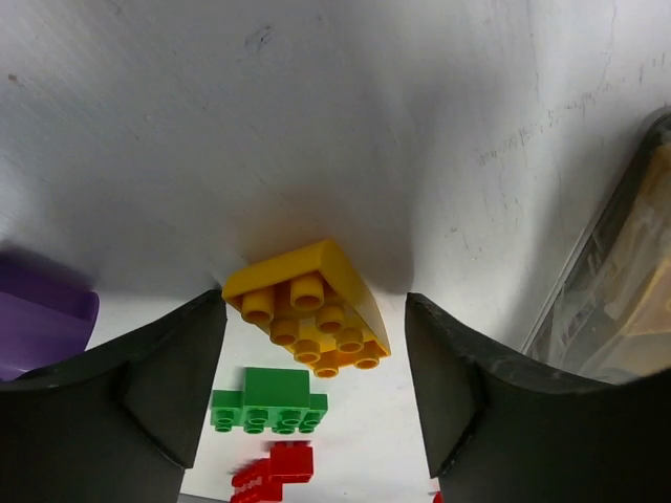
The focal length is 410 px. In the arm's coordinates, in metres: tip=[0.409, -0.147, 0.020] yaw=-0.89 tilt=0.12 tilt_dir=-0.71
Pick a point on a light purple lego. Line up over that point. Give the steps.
Light purple lego: pixel (42, 314)
Going straight down, the gripper lands at: (312, 301)
Error right in the picture: about -0.078 m
Error up in the picture: about 0.026 m (as if seen from straight overhead; perspective puts the point's pixel below the landing spot)
Picture right, in the arm's axes = (cos(yaw), sin(yaw)) = (cos(-0.89), sin(-0.89)) = (0.629, -0.777)
Picture up, in the arm's axes = (-sin(yaw), cos(yaw)) = (0.777, 0.629)
Move = error right * picture right + error up * picture up = -0.078 * (0.629, -0.777) + 0.026 * (0.777, 0.629) = (-0.029, 0.077) m
New position = tip + move = (0.409, -0.147) + (-0.029, 0.077) = (0.380, -0.070) m
Length of the move = sqrt((-0.029)^2 + 0.077^2) = 0.082 m
Lined up before moving (within 0.02 m)? 0.082 >= 0.02, so no
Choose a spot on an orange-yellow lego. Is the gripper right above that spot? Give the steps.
Orange-yellow lego: pixel (312, 314)
Going straight down, the gripper lands at: (312, 301)
Error right in the picture: about 0.000 m
Error up in the picture: about 0.016 m (as if seen from straight overhead; perspective puts the point's pixel below the landing spot)
Picture right, in the arm's axes = (cos(yaw), sin(yaw)) = (cos(-0.89), sin(-0.89)) = (0.629, -0.777)
Picture up, in the arm's axes = (-sin(yaw), cos(yaw)) = (0.777, 0.629)
Move = error right * picture right + error up * picture up = 0.000 * (0.629, -0.777) + 0.016 * (0.777, 0.629) = (0.012, 0.010) m
New position = tip + move = (0.409, -0.147) + (0.012, 0.010) = (0.421, -0.137) m
Length of the move = sqrt(0.012^2 + 0.010^2) = 0.016 m
Lined up (within 0.02 m)? 0.016 < 0.02, so yes
